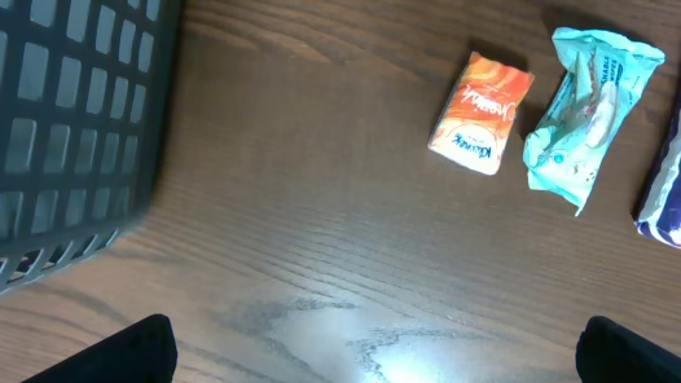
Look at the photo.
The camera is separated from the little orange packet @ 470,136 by 0.286 m.
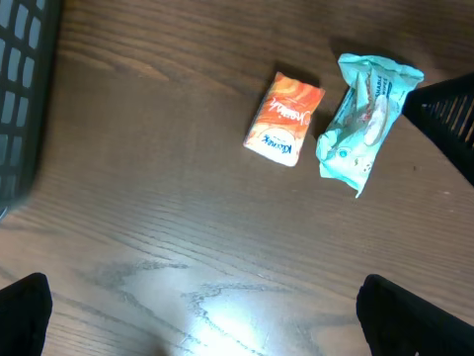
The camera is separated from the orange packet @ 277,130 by 0.287 m.
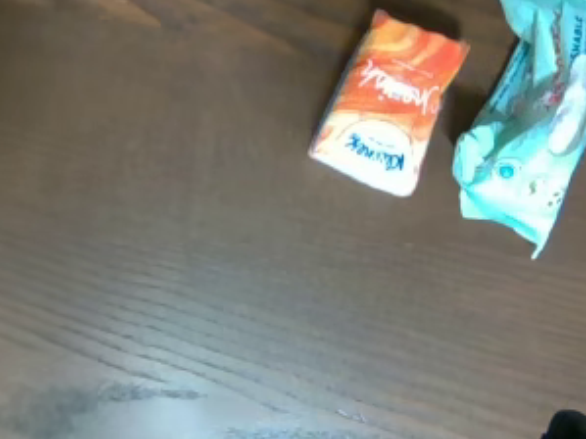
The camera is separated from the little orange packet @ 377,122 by 0.285 m.
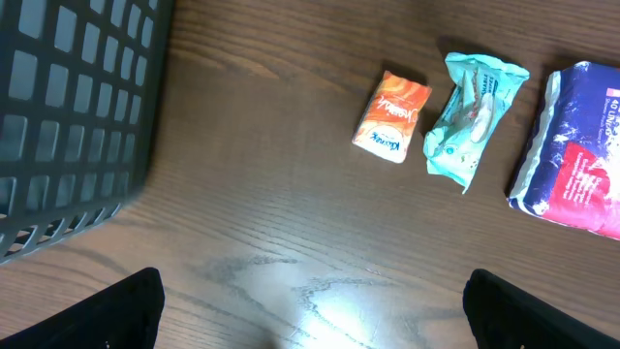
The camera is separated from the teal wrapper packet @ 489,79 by 0.271 m.
